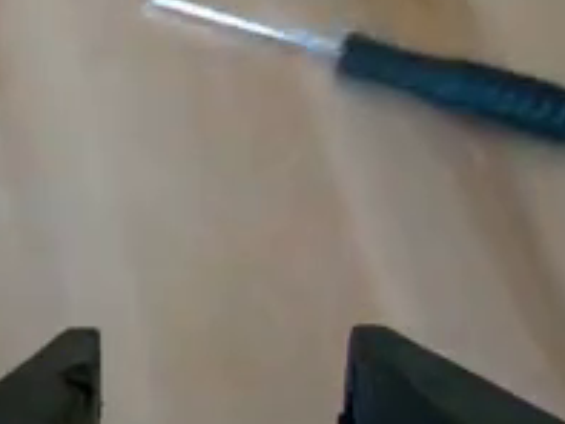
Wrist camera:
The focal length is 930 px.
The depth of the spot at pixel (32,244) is 0.162 m.
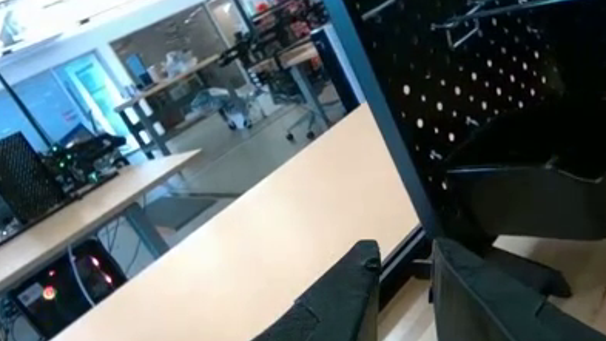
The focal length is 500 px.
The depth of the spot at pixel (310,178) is 0.820 m.
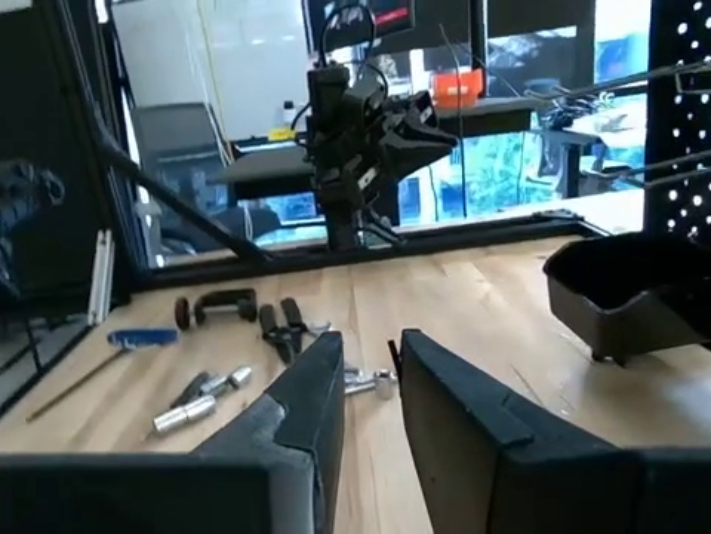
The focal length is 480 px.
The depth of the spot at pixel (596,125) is 2.250 m.
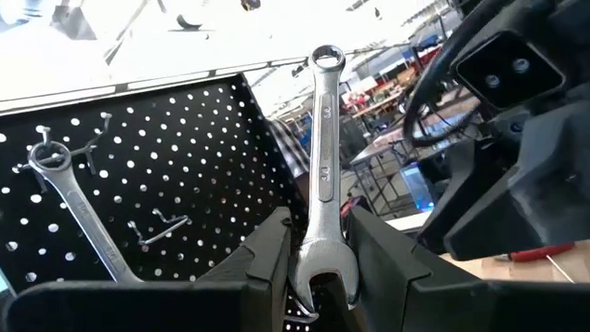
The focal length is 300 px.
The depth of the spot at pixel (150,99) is 0.320 m.
